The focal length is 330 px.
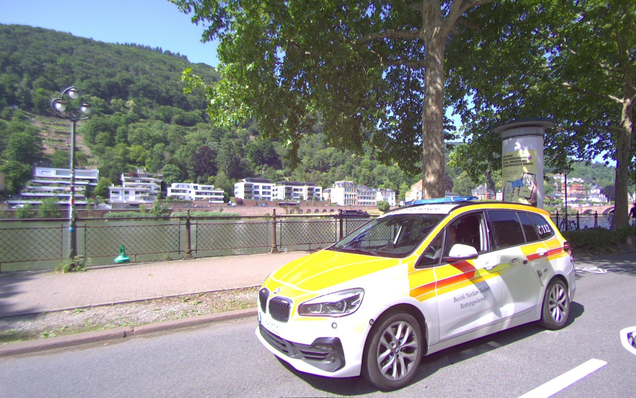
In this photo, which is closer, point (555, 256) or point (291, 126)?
point (555, 256)

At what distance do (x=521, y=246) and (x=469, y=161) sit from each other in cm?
2050

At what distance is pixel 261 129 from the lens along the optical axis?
10100mm

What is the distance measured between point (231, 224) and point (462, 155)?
57.4 feet

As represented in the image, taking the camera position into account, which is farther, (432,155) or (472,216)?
(432,155)

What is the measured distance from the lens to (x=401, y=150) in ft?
58.8

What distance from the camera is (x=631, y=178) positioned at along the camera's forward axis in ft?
103

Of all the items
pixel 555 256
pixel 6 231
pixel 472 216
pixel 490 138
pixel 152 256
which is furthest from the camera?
pixel 490 138

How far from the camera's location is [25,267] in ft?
23.4

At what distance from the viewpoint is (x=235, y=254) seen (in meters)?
9.21

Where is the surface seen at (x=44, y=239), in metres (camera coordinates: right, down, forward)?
(-6.18, 0.83, 7.30)

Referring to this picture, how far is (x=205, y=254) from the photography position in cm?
916

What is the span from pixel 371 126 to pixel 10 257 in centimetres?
857

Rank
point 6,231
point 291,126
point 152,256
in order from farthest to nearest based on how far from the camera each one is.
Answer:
point 291,126 > point 152,256 > point 6,231

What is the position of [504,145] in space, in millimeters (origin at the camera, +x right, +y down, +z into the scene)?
(6322, -1836, 11208)

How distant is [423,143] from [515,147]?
4.12m

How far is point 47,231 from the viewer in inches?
293

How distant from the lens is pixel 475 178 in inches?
913

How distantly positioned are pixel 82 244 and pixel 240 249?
13.1ft

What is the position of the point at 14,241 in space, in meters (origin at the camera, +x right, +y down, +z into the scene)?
(-6.67, 0.84, 7.11)

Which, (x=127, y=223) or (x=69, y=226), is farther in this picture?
(x=127, y=223)

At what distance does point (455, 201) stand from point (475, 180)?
20.8 meters

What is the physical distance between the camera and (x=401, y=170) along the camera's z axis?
55.7ft
